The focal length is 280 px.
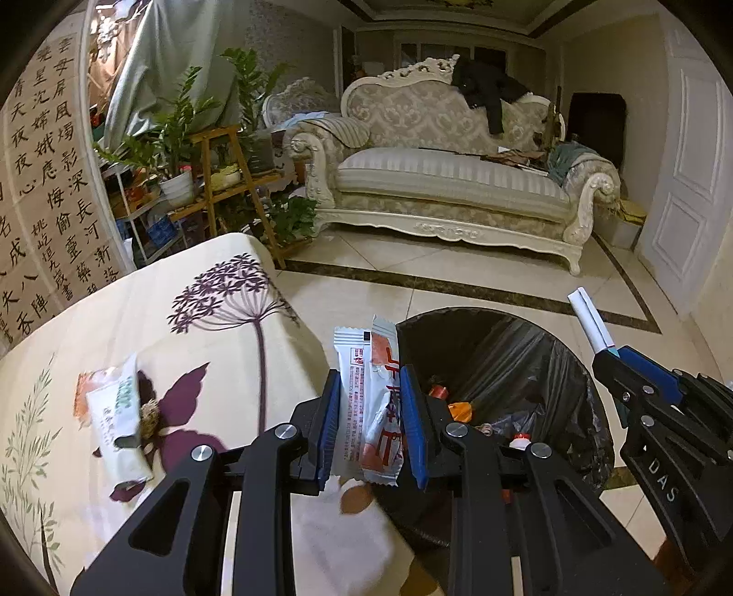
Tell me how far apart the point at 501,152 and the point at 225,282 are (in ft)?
5.658

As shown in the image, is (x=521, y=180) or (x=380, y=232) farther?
(x=380, y=232)

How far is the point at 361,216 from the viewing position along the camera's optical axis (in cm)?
150.6

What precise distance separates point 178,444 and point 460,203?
145.5 cm

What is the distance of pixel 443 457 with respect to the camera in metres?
0.068

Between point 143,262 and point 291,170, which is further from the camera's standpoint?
point 291,170

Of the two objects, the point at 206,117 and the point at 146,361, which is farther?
the point at 206,117

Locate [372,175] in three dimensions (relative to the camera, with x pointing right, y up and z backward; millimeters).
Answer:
(14, 670, -1314)

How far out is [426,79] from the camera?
1474mm

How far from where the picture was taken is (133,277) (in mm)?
289

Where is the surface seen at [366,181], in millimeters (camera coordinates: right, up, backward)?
(-16, 649, -1337)

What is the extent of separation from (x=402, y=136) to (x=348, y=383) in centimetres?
198.2

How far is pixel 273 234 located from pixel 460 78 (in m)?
1.607

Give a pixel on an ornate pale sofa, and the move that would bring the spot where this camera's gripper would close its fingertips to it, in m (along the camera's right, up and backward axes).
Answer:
(449,183), offset (0.389, 0.645, -1.107)

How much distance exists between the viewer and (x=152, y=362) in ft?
0.602

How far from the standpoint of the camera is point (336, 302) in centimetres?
120.5

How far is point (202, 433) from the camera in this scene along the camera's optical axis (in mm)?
143

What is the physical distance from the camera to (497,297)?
121.0 cm

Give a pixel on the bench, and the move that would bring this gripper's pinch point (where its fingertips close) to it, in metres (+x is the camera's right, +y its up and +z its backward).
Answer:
(137, 321), offset (-0.246, 0.021, -0.091)
